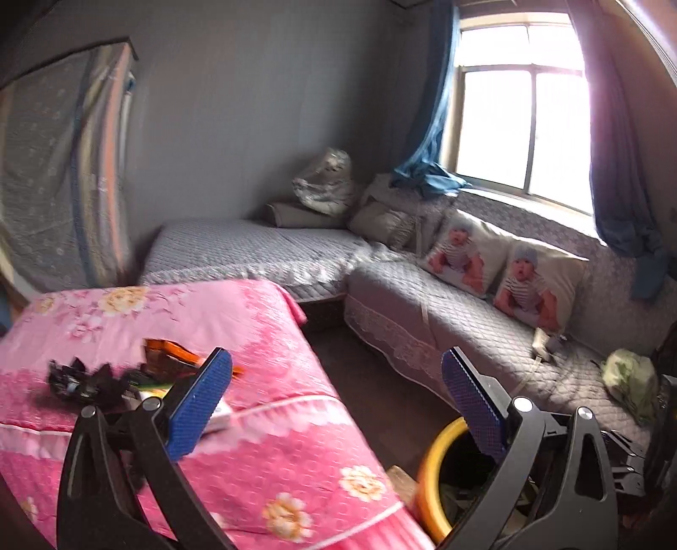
Quick one: depth of point column 287, row 475? I need it in mm. Roughly is fine.
about 201 millimeters
Point column 427, row 381 is how far from the camera? I need it in mm. Roughly is fine.
about 829 millimeters
how far is point column 287, row 131 from point column 238, row 72 in real life
I need it in mm. Roughly is fine.
about 633 millimeters
am i right that point column 287, row 131 is further from camera than point column 367, row 496
yes
Find the depth of point column 238, row 72. I need it in mm. Roughly is fine.
about 1343 millimeters
